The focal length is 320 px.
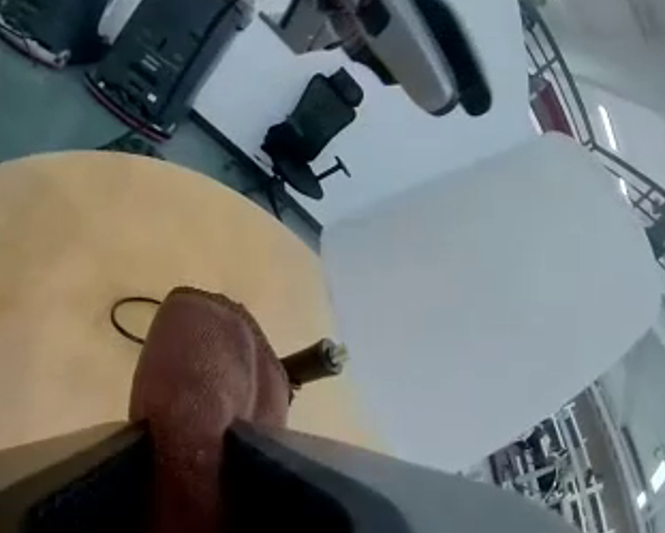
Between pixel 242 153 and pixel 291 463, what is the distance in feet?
8.503

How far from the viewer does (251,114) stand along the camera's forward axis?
2218mm

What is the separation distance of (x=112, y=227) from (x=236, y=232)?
0.799 ft

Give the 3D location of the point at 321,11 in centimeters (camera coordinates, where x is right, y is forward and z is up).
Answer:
(0.7, 20.6, 18.2)

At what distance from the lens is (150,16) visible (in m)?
1.261

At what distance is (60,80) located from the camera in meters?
1.234

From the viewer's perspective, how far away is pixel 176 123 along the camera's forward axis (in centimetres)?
178.4

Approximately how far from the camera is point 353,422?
527 millimetres

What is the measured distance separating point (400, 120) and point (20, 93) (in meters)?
2.558

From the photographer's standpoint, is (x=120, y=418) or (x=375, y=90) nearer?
(x=120, y=418)

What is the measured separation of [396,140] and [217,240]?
245.6cm

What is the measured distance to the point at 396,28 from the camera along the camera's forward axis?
0.184m

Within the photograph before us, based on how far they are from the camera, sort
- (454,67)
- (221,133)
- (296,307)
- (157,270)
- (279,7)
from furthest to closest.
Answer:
(221,133) > (279,7) > (296,307) > (157,270) > (454,67)

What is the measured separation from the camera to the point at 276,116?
2274 millimetres

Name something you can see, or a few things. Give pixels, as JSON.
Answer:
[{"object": "cloth", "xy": [180, 499]}, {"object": "shade", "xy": [490, 296]}]

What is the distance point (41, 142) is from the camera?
3.199 ft

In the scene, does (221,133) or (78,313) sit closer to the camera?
(78,313)

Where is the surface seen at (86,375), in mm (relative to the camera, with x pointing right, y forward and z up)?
(-195, 203, -95)
